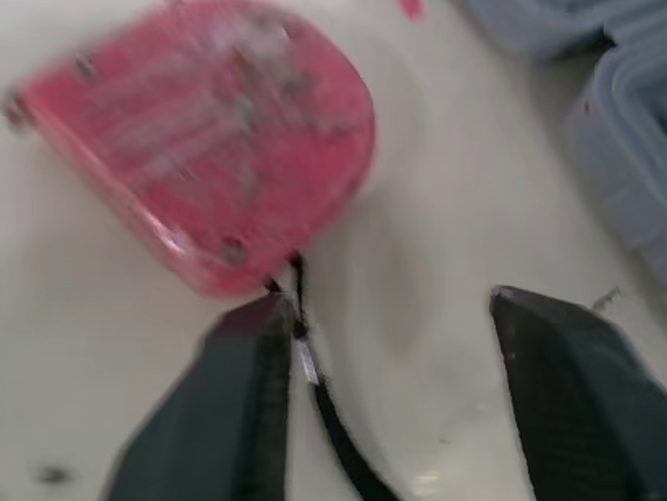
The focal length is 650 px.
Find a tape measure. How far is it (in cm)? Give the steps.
Pixel: (205, 136)
Opposite edges: (119, 30), (324, 225)
Size in pixels = sqrt((324 - 119)**2 + (225 - 30)**2) = 283 px
Physical size ~ 5.4 cm
Distance from the camera = focal length * physical size / size in pixels = 650 * 5.4 / 283 = 12.4 cm
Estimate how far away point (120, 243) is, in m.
0.118
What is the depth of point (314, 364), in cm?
12.3
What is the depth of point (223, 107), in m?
0.120
